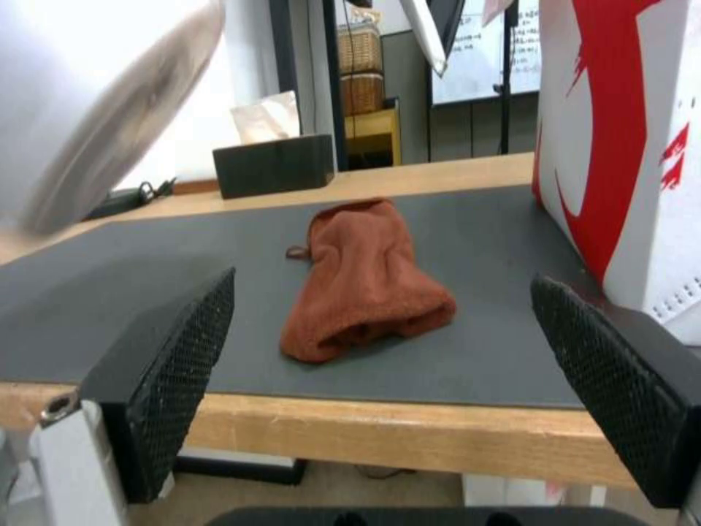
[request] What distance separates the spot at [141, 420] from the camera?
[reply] 7.0 cm
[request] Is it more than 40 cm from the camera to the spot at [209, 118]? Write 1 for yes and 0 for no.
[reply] 1
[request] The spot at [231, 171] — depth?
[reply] 75.1 cm
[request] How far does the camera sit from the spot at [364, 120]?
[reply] 245.1 cm
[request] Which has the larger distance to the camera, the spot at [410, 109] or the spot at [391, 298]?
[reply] The spot at [410, 109]
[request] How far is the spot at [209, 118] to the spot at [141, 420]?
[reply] 96.6 cm
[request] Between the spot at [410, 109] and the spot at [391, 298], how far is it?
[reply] 275.1 cm
